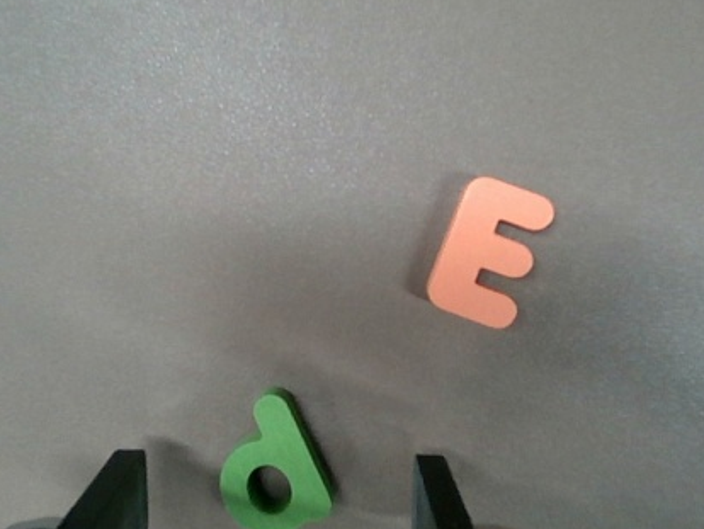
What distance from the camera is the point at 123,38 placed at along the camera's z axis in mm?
154

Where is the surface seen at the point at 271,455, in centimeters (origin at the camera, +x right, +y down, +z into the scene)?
(-1.9, 4.5, 15.6)

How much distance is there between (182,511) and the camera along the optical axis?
16.5 centimetres

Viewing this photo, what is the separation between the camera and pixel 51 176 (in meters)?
0.158

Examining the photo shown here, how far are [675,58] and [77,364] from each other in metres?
0.160

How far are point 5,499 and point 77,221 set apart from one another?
7.5 centimetres

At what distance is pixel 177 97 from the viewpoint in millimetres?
155

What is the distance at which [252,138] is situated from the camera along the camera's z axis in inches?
6.13

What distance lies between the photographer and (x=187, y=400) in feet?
0.533

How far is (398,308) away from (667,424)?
0.069 m

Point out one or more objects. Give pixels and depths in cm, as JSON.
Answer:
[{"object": "green letter", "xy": [276, 468], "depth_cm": 16.3}]

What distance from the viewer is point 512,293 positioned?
15.7 centimetres

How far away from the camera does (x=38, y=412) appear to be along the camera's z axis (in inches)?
6.46

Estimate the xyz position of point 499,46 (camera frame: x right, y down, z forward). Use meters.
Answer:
(0.034, -0.050, 0.152)

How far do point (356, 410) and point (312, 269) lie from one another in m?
0.036
